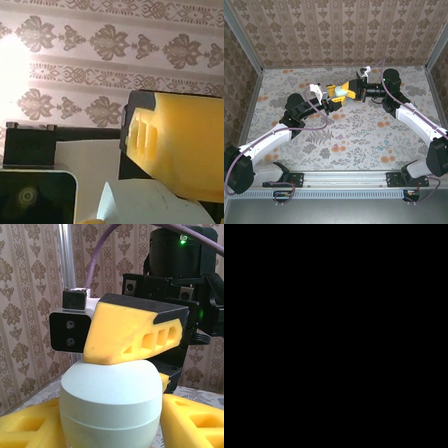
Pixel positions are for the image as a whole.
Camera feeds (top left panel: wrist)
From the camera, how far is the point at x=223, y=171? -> Approximately 8.9 cm.
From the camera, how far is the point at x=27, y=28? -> Approximately 71.7 cm.
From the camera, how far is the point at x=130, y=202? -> Approximately 8.5 cm.
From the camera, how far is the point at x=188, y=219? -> Approximately 8.1 cm.
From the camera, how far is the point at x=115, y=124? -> Approximately 77.8 cm.
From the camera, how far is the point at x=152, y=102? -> Approximately 11.3 cm.
